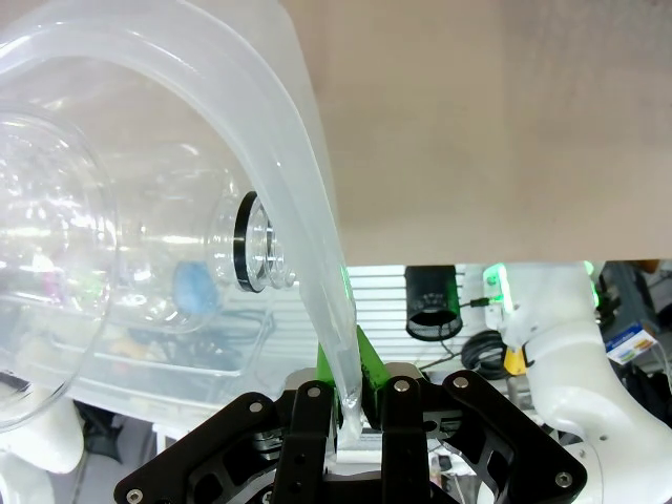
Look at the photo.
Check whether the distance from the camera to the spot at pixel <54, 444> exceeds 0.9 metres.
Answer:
Nope.
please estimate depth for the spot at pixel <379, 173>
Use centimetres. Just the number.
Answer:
29.0
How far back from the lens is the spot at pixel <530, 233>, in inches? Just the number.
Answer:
12.5
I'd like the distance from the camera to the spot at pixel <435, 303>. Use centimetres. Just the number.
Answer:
50.4
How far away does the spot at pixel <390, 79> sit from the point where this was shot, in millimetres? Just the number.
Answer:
234
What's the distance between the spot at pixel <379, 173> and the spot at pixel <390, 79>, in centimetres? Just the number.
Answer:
7.8
